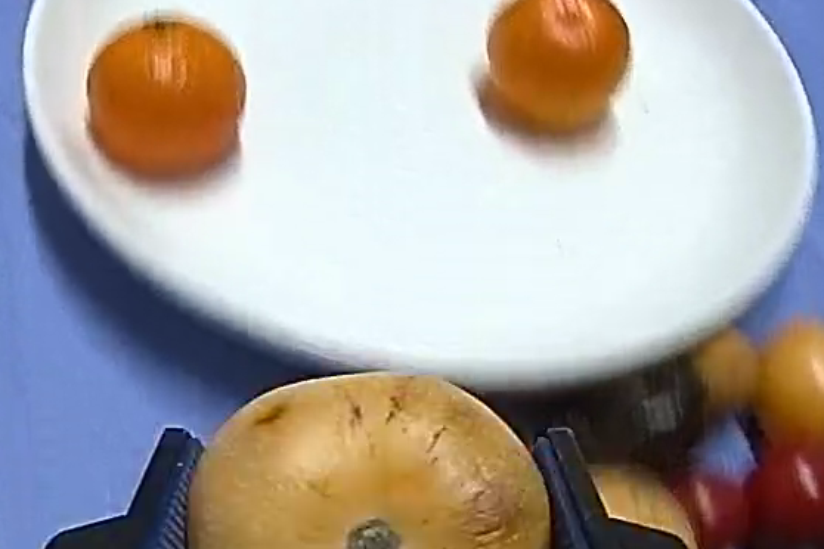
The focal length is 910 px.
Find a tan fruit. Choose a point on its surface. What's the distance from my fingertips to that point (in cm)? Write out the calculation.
Where the fingertips would meet: at (367, 460), depth ≈ 13.1 cm
Tan fruit: at (362, 520), depth ≈ 9.8 cm
Ahead = object depth - fingertip depth = 9.8 - 13.1 = -3.3 cm
Right of the fingertips ≈ 0.0 cm
Down from the fingertips ≈ -0.1 cm
Distance = sqrt(ahead^2 + right^2 + down^2) = sqrt((-3.3)^2 + 0.0^2 + (-0.1)^2) = 3.3 cm
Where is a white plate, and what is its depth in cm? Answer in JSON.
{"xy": [378, 226], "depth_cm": 26.3}
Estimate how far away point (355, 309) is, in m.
0.24
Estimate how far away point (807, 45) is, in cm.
36.6
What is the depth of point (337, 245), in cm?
25.7
